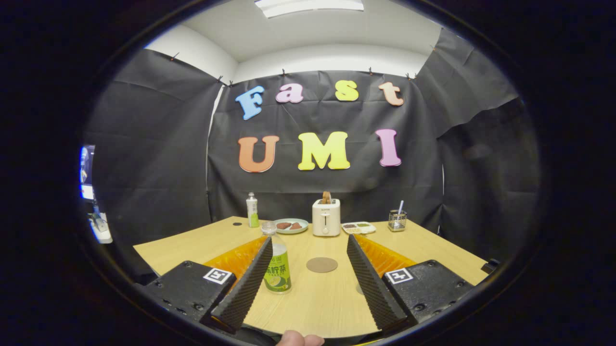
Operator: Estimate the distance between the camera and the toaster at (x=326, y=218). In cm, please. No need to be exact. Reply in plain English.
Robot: The distance between the lens and the toaster at (x=326, y=218) is 63 centimetres.
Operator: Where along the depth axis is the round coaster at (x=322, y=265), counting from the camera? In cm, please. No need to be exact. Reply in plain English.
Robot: From where the picture was taken, the round coaster at (x=322, y=265) is about 38 centimetres away.
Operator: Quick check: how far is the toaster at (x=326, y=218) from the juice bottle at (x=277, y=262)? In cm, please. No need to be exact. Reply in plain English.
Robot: The real-world distance between the toaster at (x=326, y=218) and the juice bottle at (x=277, y=262) is approximately 41 centimetres.
